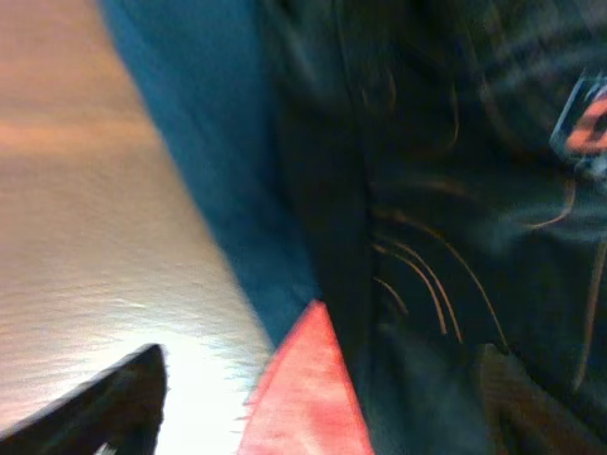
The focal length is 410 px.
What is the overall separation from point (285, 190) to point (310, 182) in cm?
1.1

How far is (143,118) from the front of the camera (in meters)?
0.166

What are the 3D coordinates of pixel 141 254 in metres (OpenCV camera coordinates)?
(-0.065, 0.011, 0.167)

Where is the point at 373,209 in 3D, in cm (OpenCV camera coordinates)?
(2.8, -0.7, 16.2)

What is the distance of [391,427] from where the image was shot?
155 millimetres

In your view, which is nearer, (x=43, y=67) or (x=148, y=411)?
(x=148, y=411)

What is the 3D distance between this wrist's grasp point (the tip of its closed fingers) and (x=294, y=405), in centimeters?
7.9

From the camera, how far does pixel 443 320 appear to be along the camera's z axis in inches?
6.08

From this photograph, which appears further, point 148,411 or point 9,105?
point 9,105

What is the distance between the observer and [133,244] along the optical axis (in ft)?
0.546

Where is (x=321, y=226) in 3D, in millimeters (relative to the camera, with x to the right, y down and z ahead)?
(8, 0, 166)

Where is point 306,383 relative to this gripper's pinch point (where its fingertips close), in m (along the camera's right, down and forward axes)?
(-0.002, 0.028, 0.069)

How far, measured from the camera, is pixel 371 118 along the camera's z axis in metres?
0.161

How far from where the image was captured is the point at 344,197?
16.4 cm

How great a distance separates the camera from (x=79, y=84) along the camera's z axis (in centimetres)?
16.3

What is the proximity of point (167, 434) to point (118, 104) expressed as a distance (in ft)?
0.442

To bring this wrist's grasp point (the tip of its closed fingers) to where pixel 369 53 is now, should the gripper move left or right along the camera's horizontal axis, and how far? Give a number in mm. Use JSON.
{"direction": "right", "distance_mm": 22}

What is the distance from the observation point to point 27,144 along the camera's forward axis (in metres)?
0.162

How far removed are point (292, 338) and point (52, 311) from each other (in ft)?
0.312

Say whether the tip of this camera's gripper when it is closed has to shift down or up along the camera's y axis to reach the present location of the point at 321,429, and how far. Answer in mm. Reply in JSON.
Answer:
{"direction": "down", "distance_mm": 45}

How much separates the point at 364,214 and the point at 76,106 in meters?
0.121

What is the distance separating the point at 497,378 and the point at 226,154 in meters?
0.124

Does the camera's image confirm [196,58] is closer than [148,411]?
No

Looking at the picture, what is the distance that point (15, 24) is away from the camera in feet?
0.527

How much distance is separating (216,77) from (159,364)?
0.115m
